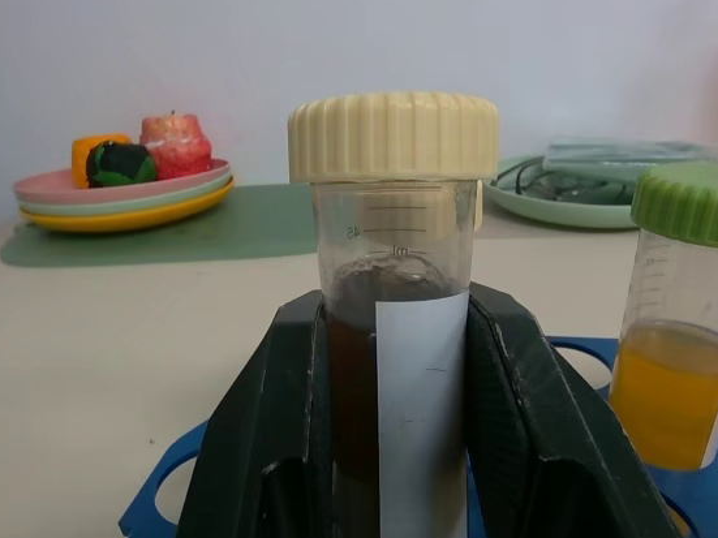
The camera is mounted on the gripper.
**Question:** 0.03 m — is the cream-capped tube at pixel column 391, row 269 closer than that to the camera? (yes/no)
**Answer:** no

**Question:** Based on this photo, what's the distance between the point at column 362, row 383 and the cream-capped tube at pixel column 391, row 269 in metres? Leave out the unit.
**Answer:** 0.018

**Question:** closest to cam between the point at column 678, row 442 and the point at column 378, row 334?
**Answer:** point at column 378, row 334

